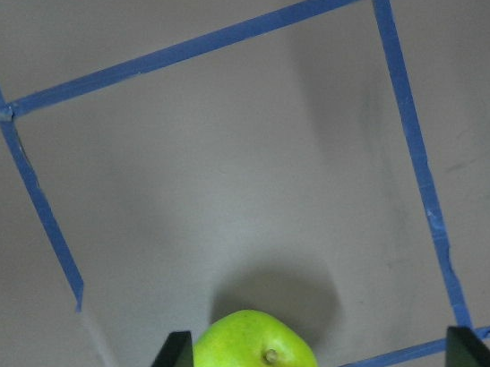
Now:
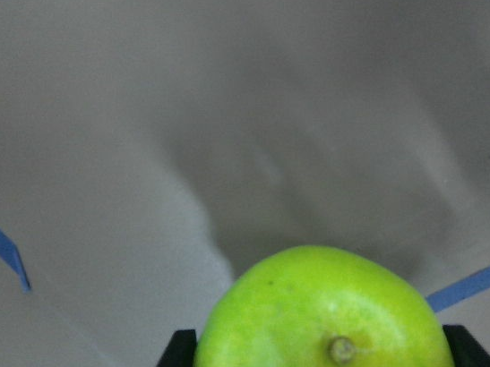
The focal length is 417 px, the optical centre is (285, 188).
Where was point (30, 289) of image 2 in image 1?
[80, 312]
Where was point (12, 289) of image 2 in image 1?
[69, 308]
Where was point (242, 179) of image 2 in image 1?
[228, 280]
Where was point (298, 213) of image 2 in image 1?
[254, 306]
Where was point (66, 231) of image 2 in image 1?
[118, 283]
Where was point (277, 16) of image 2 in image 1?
[270, 208]
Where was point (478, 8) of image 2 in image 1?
[366, 231]
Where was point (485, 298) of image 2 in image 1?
out of view
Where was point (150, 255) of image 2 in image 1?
[162, 309]
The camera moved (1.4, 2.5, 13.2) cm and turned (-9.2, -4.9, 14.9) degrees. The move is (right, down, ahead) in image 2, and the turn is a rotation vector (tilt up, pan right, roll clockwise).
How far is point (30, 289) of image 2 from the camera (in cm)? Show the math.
Same point in image 1: (80, 312)
Lens distortion: small
Corrected for the turn = (80, 312) rotated by (9.2, 4.9, -14.9) degrees = (157, 280)
Disparity in x = 157 - 30 = 127 px
Pixels from centre = 157 - 285 = -128 px
Depth = (focal length × move right - pixels from centre × move ahead) / disparity = (417 × 1.4 - (-128) × 13.2) / 127 = (583.8 - (-1689.6)) / 127 = 2273.4 / 127 = 17.9 cm
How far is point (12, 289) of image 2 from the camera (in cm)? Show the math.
Same point in image 1: (69, 308)
Lens distortion: small
Corrected for the turn = (69, 308) rotated by (9.2, 4.9, -14.9) degrees = (146, 279)
Disparity in x = 146 - 12 = 134 px
Pixels from centre = 146 - 285 = -139 px
Depth = (focal length × move right - pixels from centre × move ahead) / disparity = (417 × 1.4 - (-139) × 13.2) / 134 = (583.8 - (-1834.8)) / 134 = 2418.6 / 134 = 18.0 cm
